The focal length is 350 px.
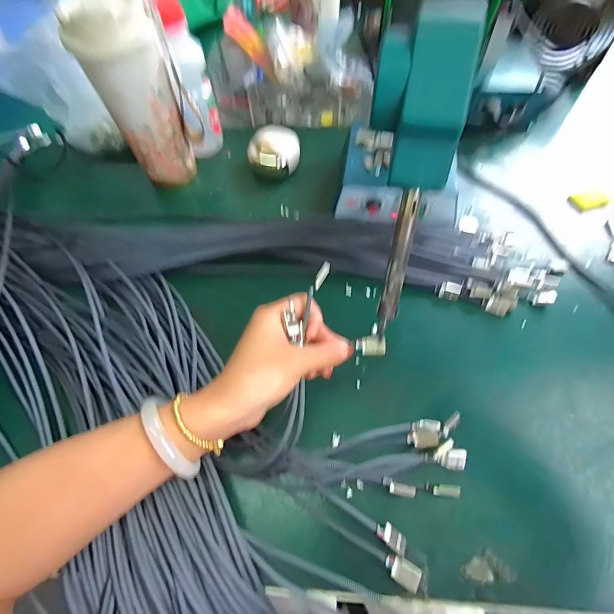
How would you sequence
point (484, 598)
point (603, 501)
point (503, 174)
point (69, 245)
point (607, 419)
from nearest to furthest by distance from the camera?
point (484, 598)
point (603, 501)
point (607, 419)
point (69, 245)
point (503, 174)

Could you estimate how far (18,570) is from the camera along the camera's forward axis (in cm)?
21.2

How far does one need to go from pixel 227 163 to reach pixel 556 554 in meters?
0.534

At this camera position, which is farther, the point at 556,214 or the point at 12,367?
the point at 556,214

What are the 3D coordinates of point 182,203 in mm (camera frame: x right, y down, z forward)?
(-165, -136, 462)

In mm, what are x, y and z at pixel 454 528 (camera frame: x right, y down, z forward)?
(108, 164, 259)

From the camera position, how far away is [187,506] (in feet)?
0.854

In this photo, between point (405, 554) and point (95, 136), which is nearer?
point (405, 554)

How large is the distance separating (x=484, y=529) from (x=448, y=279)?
21.7cm

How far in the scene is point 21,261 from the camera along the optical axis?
365 mm

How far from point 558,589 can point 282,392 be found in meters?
0.227

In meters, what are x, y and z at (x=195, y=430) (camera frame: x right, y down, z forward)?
(-0.075, 0.084, 0.235)

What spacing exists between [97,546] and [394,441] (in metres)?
0.238

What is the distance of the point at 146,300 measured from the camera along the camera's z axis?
0.364 meters

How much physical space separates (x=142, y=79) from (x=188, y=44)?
9.3 centimetres

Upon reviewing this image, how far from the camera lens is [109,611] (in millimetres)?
243

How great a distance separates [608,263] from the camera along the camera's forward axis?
38.4 centimetres

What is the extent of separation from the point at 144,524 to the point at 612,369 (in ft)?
1.359

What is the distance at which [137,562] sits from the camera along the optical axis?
253mm

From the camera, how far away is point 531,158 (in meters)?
0.470

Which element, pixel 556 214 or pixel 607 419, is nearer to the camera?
pixel 607 419

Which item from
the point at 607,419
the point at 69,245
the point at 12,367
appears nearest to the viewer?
the point at 607,419

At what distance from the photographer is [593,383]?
314 mm
